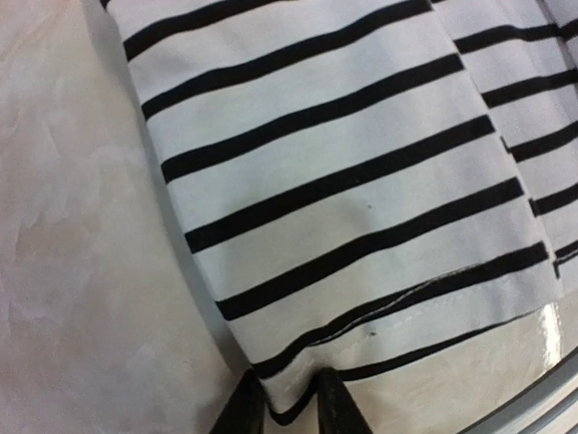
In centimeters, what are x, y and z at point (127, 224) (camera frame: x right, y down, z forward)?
(-4.6, 0.2, 9.0)

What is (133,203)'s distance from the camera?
90 mm

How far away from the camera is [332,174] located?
0.084 meters

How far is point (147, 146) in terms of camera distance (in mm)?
88

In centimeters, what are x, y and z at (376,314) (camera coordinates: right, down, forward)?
(2.3, 2.6, 8.6)

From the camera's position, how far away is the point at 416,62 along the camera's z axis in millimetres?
80

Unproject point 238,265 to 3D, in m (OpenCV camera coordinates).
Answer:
(-0.012, 0.012, 0.082)

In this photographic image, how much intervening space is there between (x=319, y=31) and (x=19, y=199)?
0.107 m

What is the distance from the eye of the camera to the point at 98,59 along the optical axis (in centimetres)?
8.5

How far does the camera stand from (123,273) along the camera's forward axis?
9.2 cm

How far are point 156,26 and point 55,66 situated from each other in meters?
0.040

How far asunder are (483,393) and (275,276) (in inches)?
3.65

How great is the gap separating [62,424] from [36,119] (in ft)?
0.377

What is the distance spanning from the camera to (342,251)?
0.084 meters

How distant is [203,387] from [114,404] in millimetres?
36

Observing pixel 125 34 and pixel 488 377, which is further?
pixel 488 377

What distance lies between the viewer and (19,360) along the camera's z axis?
0.094m

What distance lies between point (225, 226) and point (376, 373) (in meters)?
0.063

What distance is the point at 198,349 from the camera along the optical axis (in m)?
0.095
